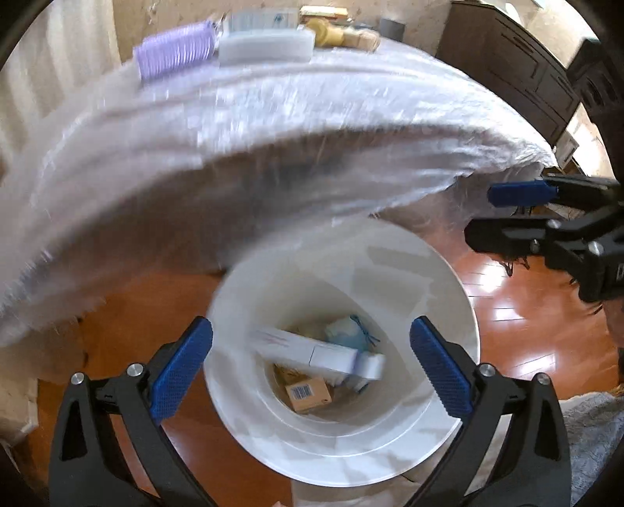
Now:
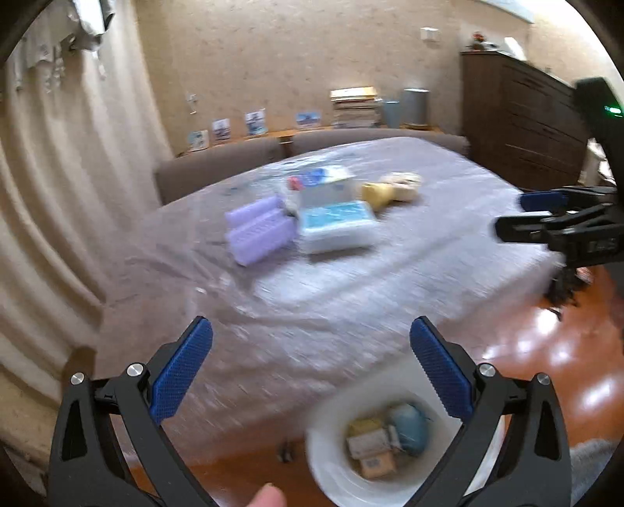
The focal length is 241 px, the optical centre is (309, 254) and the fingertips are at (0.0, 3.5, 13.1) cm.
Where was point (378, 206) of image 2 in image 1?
[321, 43]
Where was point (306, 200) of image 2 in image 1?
[237, 27]
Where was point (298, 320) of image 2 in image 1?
[186, 99]
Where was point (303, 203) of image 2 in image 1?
[232, 29]
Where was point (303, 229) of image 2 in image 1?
[222, 37]
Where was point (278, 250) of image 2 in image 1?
[189, 64]
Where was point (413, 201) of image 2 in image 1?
[364, 49]
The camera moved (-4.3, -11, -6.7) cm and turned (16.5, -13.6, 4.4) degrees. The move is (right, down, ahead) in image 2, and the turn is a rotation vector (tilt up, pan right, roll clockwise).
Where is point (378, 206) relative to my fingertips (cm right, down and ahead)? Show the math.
In image 1: (321, 43)
Lens distortion: too large to triangulate
Estimated depth ≈ 30.5 cm
Right of the camera ≈ 9.1 cm
Down from the camera ≈ -6.4 cm
Offset = (right, down, depth) − fingertips = (9.1, -6.4, 30.5) − (0.0, 3.5, 13.1) = (9.1, -9.9, 17.4) cm
Would the fingertips close on that exact spot? no
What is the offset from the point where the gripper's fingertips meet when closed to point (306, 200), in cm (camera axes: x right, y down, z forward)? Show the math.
In image 1: (237, 27)
Lens distortion: too large to triangulate
Estimated depth ≈ 29.3 cm
Right of the camera = (x − centre x) × depth / focal length = (306 − 309) × 29.3 / 241 = -0.4 cm
Down from the camera = (y − centre y) × depth / focal length = (200 − 254) × 29.3 / 241 = -6.6 cm
Offset = (right, down, depth) − fingertips = (-0.4, -6.6, 29.3) − (0.0, 3.5, 13.1) = (-0.4, -10.1, 16.2) cm
Would the fingertips close on that exact spot? no
